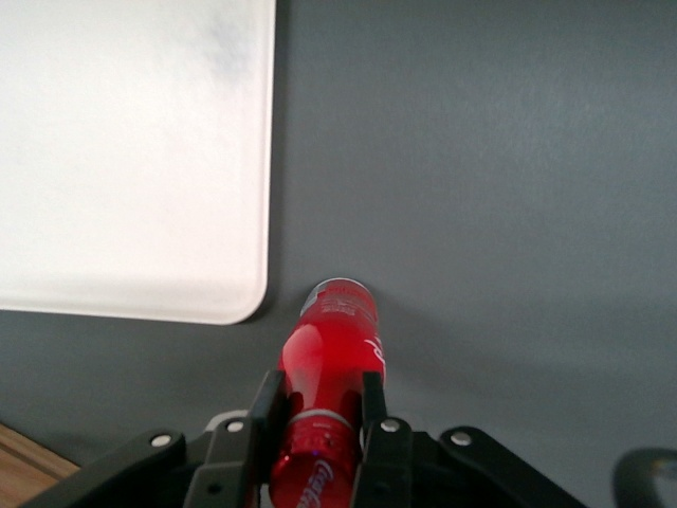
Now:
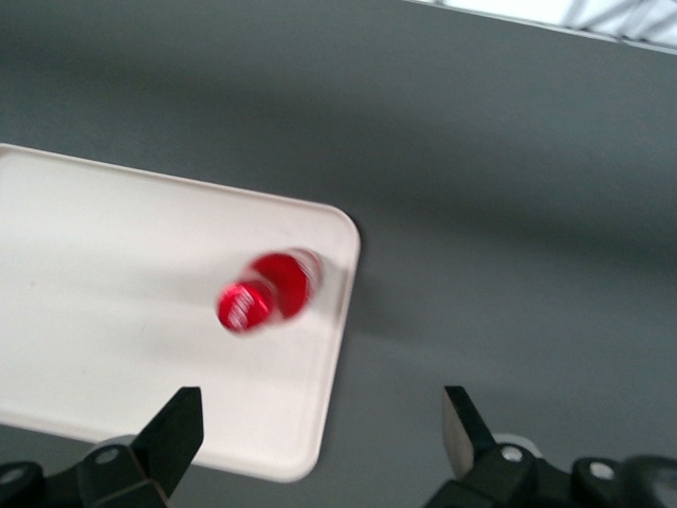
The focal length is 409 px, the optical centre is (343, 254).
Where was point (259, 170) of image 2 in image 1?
out of view
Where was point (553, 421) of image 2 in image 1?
[593, 214]
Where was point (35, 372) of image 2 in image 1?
out of view
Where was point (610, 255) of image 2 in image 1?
out of view
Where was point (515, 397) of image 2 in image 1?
[537, 186]
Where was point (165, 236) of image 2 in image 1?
[28, 26]
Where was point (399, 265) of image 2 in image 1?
[354, 20]
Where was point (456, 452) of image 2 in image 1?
on the gripper
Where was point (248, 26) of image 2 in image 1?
out of view
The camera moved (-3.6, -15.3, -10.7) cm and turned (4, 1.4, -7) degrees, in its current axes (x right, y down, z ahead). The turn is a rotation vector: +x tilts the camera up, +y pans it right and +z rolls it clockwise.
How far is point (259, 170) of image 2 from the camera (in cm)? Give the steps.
In image 1: out of view, so can't triangulate
Depth by eye ≈ 40.6 cm
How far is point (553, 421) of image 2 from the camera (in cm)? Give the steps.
In image 1: (593, 214)
Lens distortion: small
Corrected for the turn = (593, 214) rotated by (-4, -1.4, 7) degrees = (580, 273)
Disparity in y = 273 - 421 = -148 px
Pixels from centre = 273 - 254 = 19 px
Depth = (focal length * move down - pixels from centre * move ahead) / disparity = (409 * (-15.3) - 19 * (-10.7)) / (-148) = (-6257.7 - (-203.3)) / (-148) = -6054.4 / (-148) = 40.9 cm
